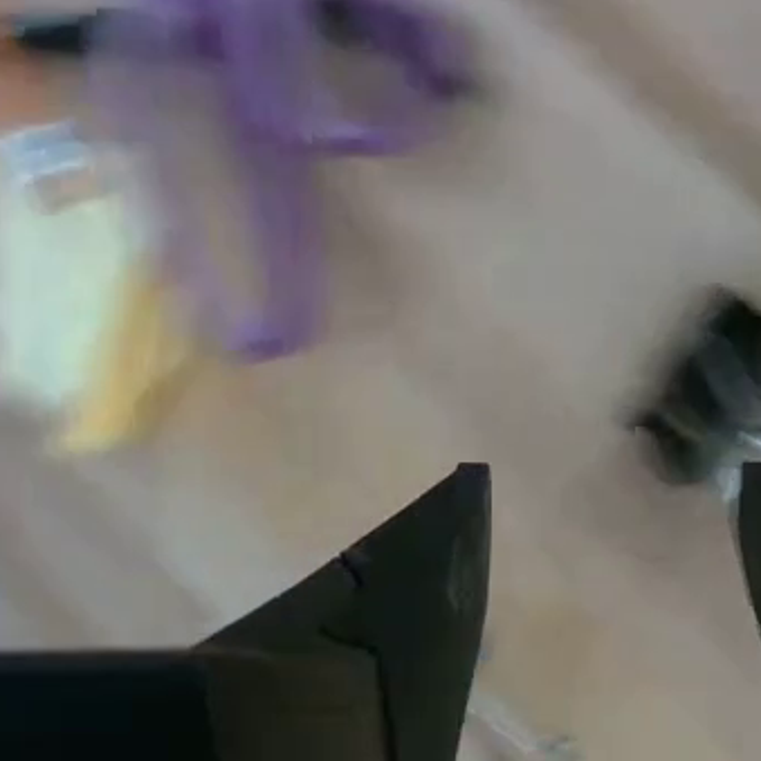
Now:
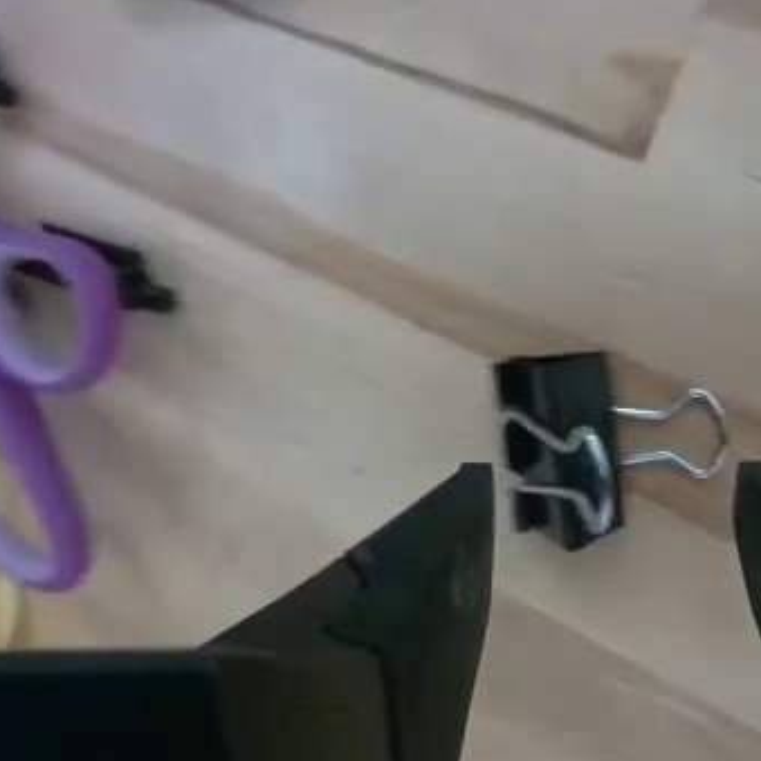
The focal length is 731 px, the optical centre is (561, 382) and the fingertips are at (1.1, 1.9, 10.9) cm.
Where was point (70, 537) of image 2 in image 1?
[289, 316]
